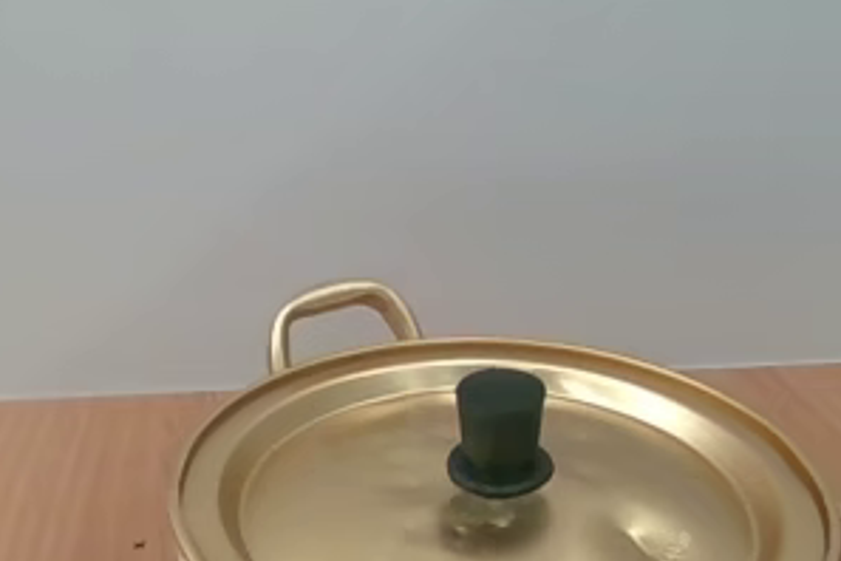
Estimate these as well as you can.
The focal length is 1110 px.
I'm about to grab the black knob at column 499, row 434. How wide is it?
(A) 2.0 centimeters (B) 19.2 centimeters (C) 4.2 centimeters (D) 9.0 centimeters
(A) 2.0 centimeters
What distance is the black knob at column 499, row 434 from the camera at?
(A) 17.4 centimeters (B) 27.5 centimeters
(B) 27.5 centimeters
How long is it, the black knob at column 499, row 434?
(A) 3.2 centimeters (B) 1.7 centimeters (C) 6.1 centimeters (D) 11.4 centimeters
(A) 3.2 centimeters
